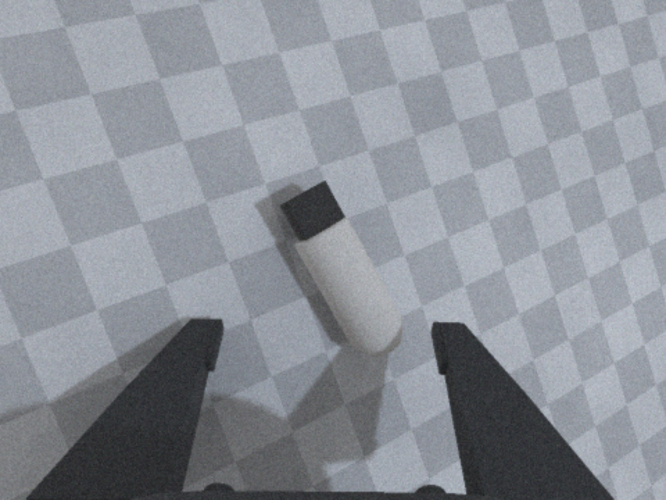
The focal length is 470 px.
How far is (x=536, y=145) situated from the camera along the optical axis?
0.178 metres

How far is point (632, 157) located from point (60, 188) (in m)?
0.209

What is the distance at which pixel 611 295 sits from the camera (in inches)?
7.43

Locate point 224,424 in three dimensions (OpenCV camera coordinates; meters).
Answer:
(-0.031, 0.050, 0.136)

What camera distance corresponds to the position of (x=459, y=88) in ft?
0.548

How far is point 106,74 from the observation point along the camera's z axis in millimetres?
129

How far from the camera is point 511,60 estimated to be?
175mm

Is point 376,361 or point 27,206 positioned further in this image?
point 376,361

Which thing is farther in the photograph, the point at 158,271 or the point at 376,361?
the point at 376,361

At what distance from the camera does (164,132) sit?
0.133 metres

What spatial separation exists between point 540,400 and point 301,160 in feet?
0.407

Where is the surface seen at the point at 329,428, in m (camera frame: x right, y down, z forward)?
(-0.001, 0.056, 0.147)

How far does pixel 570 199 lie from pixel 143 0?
0.162m

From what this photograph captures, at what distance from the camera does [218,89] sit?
0.455ft

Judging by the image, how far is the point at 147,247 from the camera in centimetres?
13.1

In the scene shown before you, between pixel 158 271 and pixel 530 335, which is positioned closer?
pixel 158 271

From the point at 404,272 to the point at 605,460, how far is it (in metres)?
0.116
